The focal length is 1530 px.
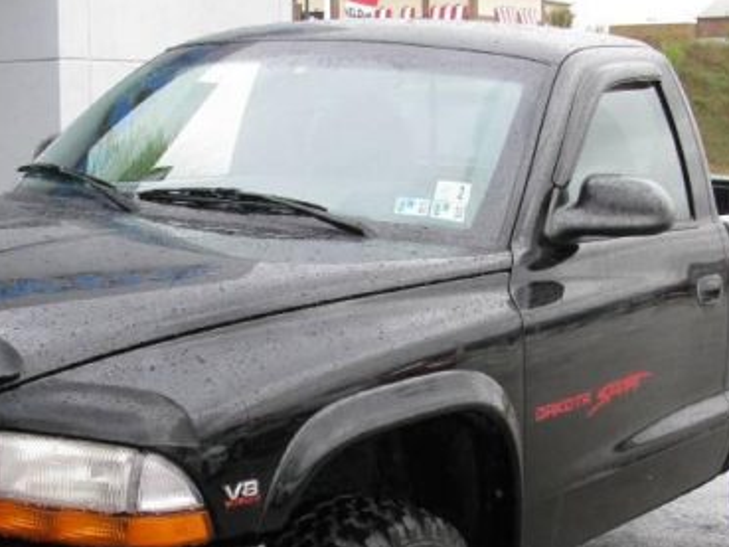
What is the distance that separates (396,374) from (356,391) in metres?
0.15

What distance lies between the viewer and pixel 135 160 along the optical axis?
4610 mm

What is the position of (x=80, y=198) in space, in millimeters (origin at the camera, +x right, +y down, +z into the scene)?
(-830, -220, 4449)

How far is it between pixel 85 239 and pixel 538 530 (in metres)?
1.42

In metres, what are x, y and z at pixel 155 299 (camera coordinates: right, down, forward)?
(-0.44, 0.05, 3.23)

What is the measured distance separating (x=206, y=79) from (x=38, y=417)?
2105 millimetres

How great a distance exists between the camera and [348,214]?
4.15 m

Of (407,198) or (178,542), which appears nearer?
(178,542)

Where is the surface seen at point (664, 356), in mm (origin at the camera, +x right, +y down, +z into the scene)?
(896, 250, 4646)

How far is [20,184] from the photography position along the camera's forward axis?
4.70m

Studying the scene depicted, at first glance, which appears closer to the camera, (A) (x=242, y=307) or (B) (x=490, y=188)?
(A) (x=242, y=307)

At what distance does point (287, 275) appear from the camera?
3507mm

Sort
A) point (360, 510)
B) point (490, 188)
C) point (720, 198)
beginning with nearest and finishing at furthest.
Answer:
point (360, 510) → point (490, 188) → point (720, 198)

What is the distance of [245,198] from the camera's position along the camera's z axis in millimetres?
4230

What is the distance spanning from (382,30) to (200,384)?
2043 mm

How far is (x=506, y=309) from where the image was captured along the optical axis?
154 inches

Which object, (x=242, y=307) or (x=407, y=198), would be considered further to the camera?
(x=407, y=198)

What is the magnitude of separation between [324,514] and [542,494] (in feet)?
2.78

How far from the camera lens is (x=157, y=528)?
2.91 m

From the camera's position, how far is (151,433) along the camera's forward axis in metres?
2.90

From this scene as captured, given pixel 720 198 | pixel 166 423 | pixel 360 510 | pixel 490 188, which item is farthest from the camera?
pixel 720 198

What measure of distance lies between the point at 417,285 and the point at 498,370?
0.32 metres

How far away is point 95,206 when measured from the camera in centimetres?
433
